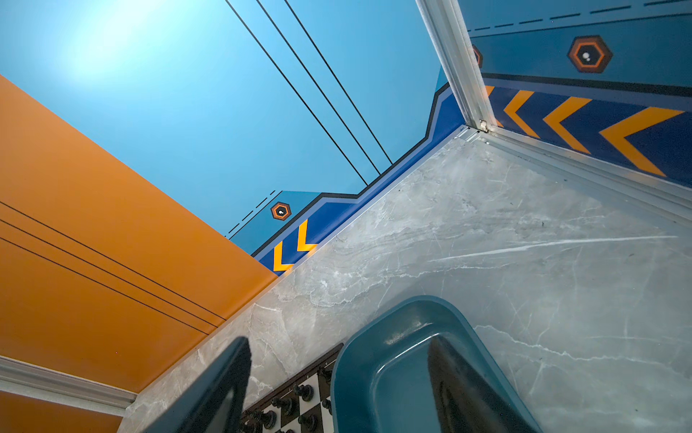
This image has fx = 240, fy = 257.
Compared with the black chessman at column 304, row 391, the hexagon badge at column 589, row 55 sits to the right in the photo.
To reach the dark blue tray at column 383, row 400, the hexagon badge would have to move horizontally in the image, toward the left.
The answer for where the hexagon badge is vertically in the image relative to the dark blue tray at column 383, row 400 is up.
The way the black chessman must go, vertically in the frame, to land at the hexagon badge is up.
